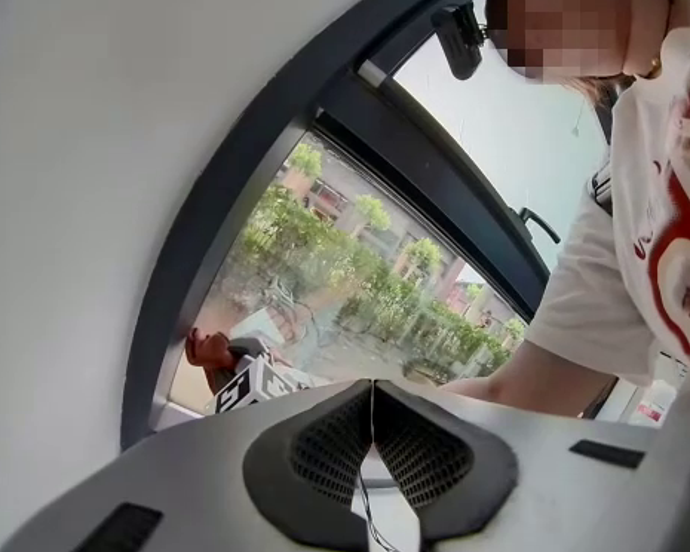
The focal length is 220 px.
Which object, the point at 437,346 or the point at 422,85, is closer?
the point at 422,85

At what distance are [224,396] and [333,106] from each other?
0.343m

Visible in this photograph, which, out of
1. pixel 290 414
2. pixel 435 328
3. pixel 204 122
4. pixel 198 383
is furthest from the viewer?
pixel 435 328

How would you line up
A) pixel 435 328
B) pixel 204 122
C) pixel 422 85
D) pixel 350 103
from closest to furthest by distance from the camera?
pixel 204 122
pixel 350 103
pixel 422 85
pixel 435 328

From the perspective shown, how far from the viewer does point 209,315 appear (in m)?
0.342

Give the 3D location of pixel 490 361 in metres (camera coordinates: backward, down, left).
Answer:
(-0.571, 0.263, -0.431)

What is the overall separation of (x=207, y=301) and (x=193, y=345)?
0.242 ft

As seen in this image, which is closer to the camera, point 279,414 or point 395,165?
point 279,414

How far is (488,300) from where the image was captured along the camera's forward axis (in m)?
0.495

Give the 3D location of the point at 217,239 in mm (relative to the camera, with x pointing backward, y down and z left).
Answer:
(-213, -36, 130)

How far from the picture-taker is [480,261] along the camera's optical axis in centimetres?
39.3

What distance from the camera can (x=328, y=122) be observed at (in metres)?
0.259

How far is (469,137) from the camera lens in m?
0.335

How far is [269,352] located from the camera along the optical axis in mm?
313

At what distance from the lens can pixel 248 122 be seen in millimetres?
176

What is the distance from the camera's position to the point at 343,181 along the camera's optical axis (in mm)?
347

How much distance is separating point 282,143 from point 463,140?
1.057 feet

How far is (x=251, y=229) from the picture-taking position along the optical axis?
0.334 meters

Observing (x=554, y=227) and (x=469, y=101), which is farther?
(x=554, y=227)

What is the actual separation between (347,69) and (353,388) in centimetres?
30.8

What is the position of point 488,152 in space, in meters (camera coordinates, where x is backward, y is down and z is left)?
(-0.349, -0.244, -0.276)

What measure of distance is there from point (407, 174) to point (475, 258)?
233 mm

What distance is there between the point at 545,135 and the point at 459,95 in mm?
292
